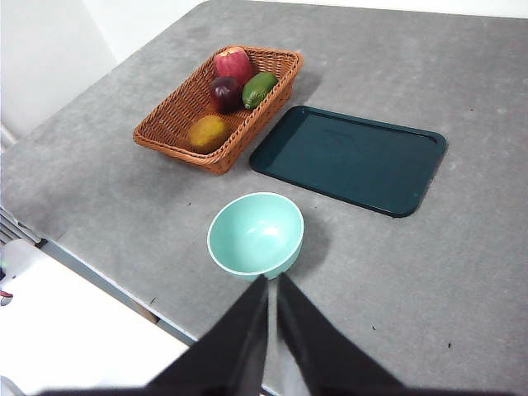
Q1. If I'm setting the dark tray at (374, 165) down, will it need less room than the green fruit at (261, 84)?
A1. no

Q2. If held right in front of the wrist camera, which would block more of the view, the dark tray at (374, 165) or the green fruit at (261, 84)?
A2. the dark tray

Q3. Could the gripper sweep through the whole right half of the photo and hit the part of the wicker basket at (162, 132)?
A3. no

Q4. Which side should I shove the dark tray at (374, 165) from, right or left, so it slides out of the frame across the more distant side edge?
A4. right

